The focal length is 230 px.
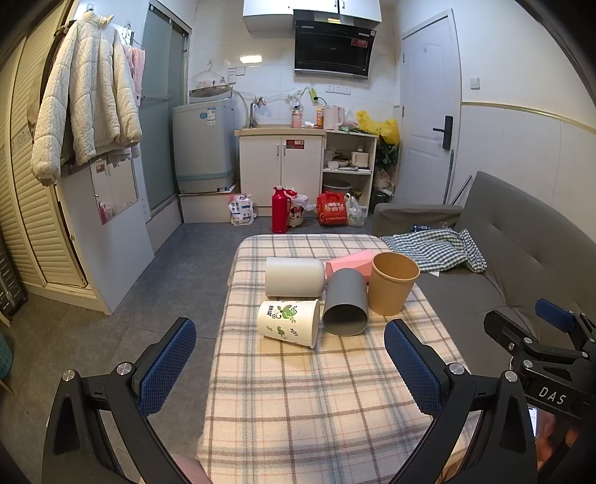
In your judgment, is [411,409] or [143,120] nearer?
[411,409]

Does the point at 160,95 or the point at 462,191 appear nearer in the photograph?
the point at 462,191

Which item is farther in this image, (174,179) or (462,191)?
(174,179)

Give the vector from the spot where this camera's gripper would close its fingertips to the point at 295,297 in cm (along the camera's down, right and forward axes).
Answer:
(4.5, 1.2, 29.1)

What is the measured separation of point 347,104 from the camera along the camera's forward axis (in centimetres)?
188.8

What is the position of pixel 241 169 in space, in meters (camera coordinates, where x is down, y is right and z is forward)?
(-0.736, -0.413, 1.859)

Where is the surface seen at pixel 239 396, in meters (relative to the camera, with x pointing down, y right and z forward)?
(0.183, -0.064, 0.252)

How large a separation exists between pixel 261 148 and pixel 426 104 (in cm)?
146.2

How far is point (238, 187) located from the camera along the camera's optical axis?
202.1cm

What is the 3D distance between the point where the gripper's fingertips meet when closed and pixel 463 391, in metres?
0.101

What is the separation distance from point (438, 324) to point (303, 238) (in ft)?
1.329

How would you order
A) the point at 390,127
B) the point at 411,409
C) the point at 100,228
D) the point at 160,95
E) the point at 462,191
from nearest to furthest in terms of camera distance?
the point at 411,409, the point at 100,228, the point at 462,191, the point at 160,95, the point at 390,127

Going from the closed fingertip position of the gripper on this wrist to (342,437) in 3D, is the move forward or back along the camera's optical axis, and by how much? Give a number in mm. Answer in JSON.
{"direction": "forward", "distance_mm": 72}

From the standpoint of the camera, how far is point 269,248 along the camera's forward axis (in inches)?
22.69

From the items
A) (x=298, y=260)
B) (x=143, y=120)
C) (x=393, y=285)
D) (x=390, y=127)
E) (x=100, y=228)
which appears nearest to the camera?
(x=393, y=285)

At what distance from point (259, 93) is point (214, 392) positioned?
93.44 inches

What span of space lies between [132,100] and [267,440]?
122.4cm

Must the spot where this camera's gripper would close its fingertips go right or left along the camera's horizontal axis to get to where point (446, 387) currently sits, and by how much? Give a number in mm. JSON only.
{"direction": "right", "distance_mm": 55}

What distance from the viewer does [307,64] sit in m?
1.600

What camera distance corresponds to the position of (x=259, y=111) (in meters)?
1.929

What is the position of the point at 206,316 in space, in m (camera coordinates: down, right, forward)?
(0.301, -0.405, 1.045)

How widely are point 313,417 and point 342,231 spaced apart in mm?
1726

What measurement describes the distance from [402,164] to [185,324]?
2.330 metres

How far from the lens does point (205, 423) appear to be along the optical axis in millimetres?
212

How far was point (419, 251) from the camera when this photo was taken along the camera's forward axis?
3.070 feet

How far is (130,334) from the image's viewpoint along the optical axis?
87.6 cm

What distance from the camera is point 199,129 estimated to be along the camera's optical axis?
155.5 cm
